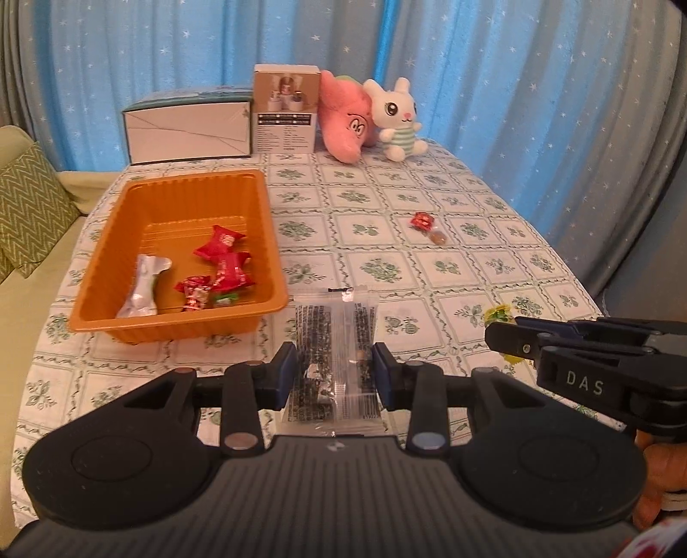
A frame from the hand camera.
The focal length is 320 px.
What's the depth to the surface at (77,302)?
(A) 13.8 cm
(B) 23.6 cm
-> B
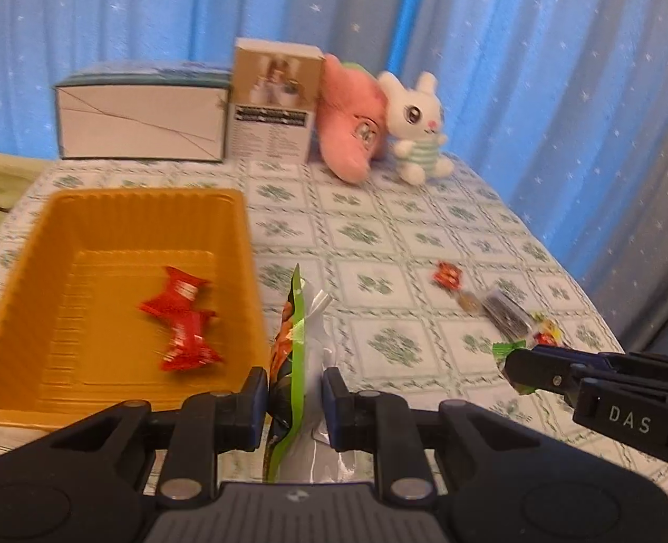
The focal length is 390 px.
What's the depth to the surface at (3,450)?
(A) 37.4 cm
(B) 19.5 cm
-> B
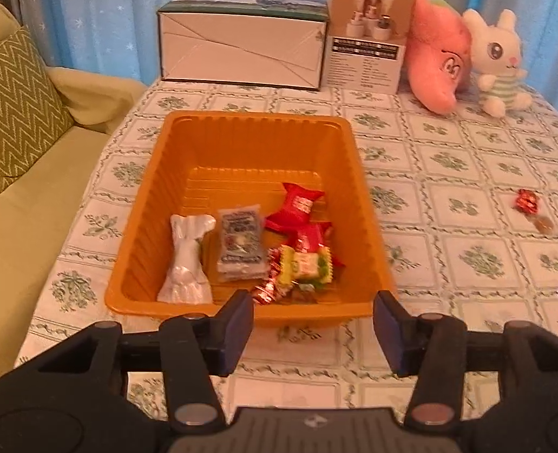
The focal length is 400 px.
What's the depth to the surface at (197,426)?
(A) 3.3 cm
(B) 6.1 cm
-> B
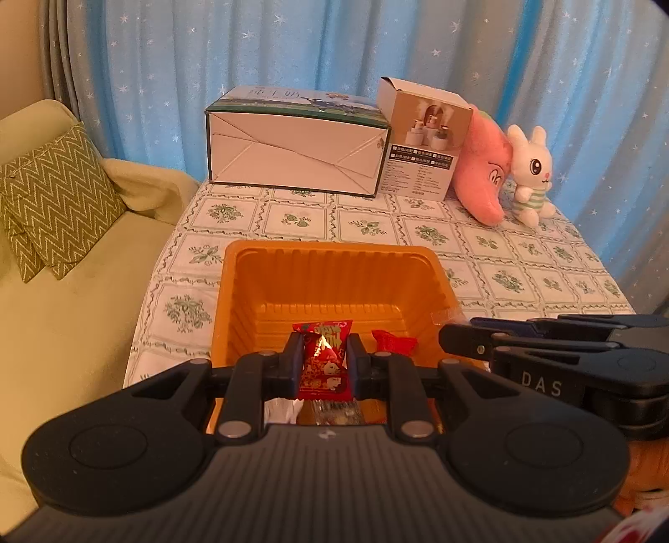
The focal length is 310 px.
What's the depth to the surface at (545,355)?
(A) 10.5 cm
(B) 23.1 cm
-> A
